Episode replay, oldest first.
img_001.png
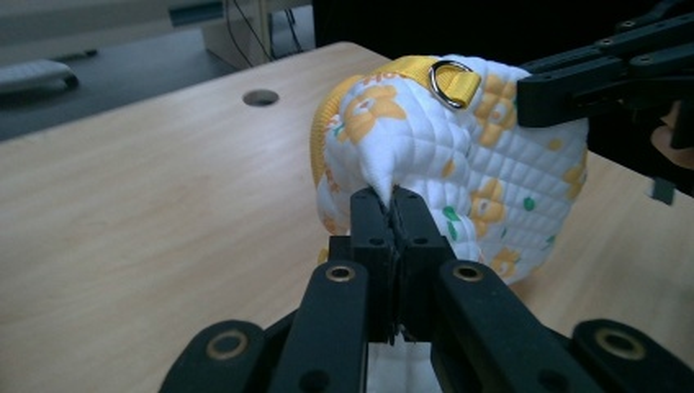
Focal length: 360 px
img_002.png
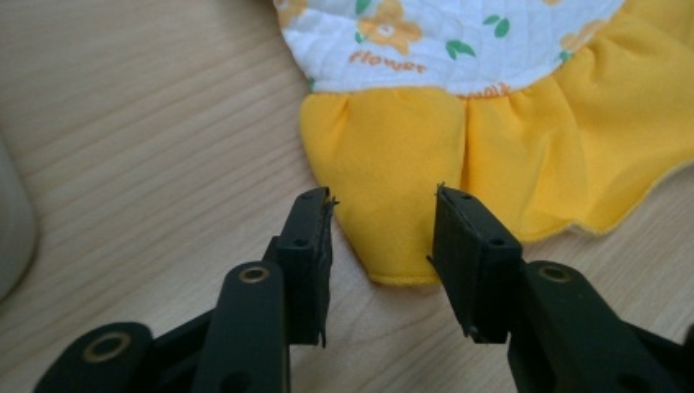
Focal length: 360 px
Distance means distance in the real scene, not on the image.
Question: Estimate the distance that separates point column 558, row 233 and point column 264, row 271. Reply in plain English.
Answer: Best guess: 12.0 centimeters.

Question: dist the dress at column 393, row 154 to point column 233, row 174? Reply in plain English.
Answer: Roughly 6.4 centimeters in a straight line.

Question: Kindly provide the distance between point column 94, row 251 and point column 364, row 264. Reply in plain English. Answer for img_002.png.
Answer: Close to 9.4 centimeters.

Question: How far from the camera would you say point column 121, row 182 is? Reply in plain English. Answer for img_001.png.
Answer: Roughly 35.4 centimeters.

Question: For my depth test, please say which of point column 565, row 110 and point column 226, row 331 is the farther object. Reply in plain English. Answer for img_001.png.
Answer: point column 565, row 110

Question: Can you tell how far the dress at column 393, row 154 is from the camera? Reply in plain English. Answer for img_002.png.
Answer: Its depth is about 11.8 centimeters.

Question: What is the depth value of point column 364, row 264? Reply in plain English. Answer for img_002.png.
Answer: It's 12.7 centimeters away.

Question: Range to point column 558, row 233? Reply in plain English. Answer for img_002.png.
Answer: 13.8 centimeters.

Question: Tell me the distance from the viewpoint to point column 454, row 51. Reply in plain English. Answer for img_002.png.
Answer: About 16.4 centimeters.

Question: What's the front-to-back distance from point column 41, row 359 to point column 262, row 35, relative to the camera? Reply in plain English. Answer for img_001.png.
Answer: Around 132.4 centimeters deeper.

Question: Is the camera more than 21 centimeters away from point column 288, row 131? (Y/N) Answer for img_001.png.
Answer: Y.

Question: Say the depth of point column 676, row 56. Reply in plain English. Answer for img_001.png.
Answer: Around 14.3 centimeters.

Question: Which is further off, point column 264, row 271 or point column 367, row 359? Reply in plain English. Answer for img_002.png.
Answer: Point column 367, row 359, I'd say.

